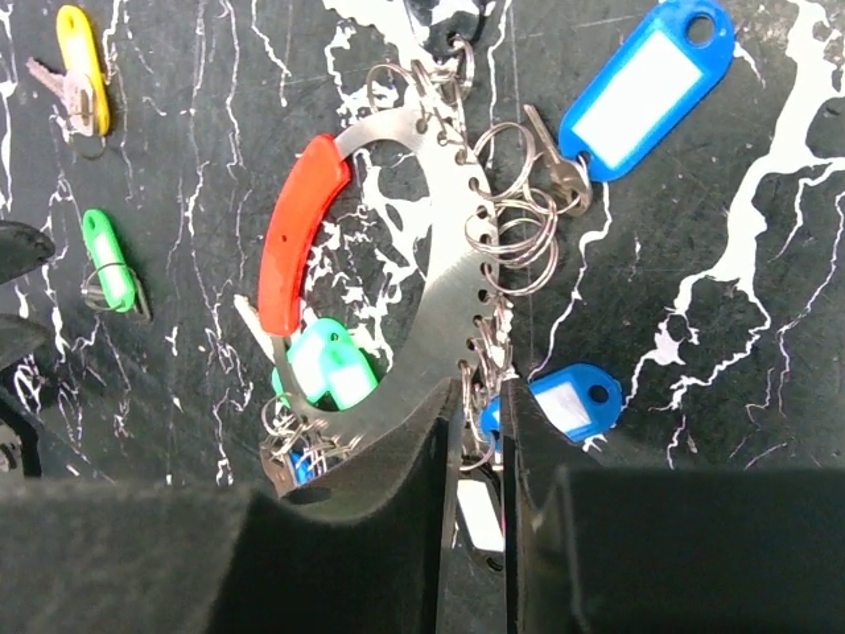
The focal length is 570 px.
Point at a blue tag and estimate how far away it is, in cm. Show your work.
Location: (664, 71)
Opposite edges: (614, 56), (683, 115)
Span in the image = √((683 − 614)² + (115 − 56)²) = 91 px
Real span ≈ 2.2 cm
Depth = focal length × real span ÷ span in the image = 570 × 2.2 ÷ 91 = 13.8 cm
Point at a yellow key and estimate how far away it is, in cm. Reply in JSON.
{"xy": [73, 25], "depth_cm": 22.6}
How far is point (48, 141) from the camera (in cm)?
26.1
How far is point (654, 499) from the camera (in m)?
0.033
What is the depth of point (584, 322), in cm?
16.5
